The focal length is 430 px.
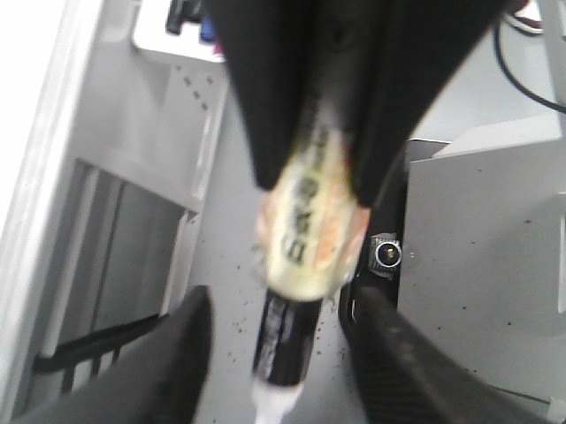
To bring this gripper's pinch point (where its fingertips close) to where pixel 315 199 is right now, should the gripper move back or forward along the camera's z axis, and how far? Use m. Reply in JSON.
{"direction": "back", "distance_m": 0.022}

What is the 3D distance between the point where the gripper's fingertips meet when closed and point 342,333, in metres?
0.941

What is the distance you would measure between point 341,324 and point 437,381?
97.2 cm

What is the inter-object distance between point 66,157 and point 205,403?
90.5 cm

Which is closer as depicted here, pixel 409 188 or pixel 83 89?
pixel 83 89

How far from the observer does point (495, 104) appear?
3.461 feet

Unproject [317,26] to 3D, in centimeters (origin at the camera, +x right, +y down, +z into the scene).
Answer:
(0.6, -3.1, 8.1)

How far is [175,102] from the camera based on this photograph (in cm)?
49.5

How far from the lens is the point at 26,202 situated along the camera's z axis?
0.681 ft

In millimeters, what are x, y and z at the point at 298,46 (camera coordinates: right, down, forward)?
(3, -26, 77)

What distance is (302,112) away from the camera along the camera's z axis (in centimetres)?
8.9

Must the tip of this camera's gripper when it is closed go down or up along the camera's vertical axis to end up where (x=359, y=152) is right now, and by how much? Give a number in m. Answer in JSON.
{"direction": "up", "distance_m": 0.041}

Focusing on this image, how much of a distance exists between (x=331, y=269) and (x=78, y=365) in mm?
316

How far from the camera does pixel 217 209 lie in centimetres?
104.6

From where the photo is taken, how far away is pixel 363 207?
0.098 metres

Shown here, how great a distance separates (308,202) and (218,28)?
4.1cm

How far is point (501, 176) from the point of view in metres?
0.588

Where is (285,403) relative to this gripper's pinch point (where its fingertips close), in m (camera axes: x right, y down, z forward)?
(0.001, 0.023, 0.001)

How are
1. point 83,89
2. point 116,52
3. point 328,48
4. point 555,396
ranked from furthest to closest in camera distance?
point 555,396, point 116,52, point 83,89, point 328,48

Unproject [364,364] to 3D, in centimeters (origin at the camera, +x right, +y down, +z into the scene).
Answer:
(2.2, 4.6, 11.8)

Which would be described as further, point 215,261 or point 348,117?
point 215,261

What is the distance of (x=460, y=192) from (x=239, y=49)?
0.665 meters

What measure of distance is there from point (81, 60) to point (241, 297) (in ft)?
2.783

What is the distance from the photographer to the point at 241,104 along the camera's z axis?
8.2 cm

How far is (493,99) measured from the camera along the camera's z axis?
41.66 inches

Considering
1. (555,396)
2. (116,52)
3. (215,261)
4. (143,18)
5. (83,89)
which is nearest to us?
(83,89)

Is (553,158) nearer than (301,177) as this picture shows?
No
